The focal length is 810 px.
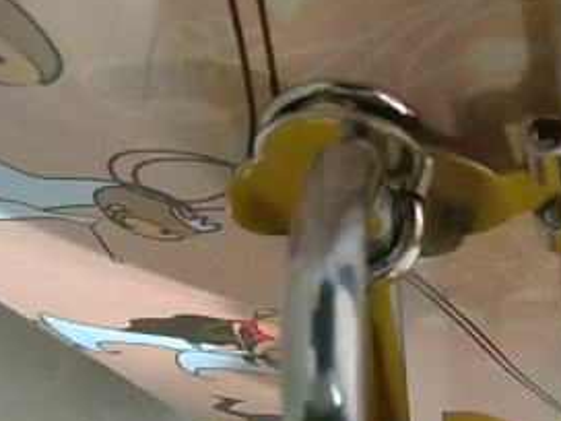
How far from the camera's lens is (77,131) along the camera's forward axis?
6.9cm

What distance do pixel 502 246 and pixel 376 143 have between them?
0.03 metres

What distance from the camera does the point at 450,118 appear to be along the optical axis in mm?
61

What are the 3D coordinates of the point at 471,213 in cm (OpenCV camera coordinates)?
(1.7, 0.0, 6.9)

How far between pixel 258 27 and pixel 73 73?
0.01 meters

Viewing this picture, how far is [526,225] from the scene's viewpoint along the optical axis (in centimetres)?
7.4

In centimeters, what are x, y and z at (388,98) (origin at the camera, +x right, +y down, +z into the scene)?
(0.8, -0.8, 5.9)

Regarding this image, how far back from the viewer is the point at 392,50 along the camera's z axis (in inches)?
2.19

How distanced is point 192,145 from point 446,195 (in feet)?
0.07

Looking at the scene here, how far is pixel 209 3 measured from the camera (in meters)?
0.05

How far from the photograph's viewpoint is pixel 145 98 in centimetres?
6.4

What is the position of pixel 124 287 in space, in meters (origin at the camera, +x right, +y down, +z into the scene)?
(-0.018, 0.009, 0.098)

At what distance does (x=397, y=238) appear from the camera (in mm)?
63

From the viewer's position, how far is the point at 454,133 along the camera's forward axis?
0.205 feet

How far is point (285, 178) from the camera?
66mm
